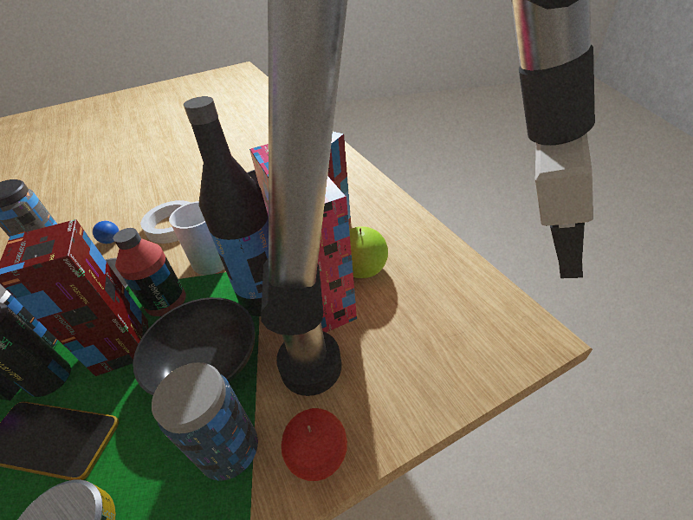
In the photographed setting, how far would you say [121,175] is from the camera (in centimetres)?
90.5

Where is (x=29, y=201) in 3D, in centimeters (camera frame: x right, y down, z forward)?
(-49.7, -9.2, 60.0)

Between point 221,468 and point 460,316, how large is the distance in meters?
0.35

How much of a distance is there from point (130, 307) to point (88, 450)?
174 millimetres

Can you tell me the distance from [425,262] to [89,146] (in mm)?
973

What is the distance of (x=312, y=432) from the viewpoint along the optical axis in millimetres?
378

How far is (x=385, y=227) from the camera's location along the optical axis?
69.6 centimetres

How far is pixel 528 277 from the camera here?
1789mm

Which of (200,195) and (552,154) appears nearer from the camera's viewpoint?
(552,154)

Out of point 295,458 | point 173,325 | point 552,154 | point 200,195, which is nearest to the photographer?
point 552,154

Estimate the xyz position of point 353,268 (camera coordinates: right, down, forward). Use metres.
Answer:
(0.011, 0.012, 0.567)

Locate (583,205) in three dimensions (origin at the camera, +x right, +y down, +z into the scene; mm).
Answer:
(183, -42, 296)

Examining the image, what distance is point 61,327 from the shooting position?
444 millimetres

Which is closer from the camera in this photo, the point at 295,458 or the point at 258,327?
the point at 295,458

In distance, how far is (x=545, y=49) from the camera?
0.869ft

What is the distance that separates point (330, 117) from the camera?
0.26 meters

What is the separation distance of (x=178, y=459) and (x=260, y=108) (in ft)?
3.21

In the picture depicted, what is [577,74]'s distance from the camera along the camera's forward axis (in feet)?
0.89

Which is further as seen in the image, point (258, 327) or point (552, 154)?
point (258, 327)

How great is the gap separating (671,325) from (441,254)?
1505mm

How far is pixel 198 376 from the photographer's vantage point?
0.35 metres

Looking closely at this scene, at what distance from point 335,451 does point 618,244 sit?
2.06 m

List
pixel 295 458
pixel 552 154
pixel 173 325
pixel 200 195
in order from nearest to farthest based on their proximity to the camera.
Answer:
1. pixel 552 154
2. pixel 295 458
3. pixel 200 195
4. pixel 173 325
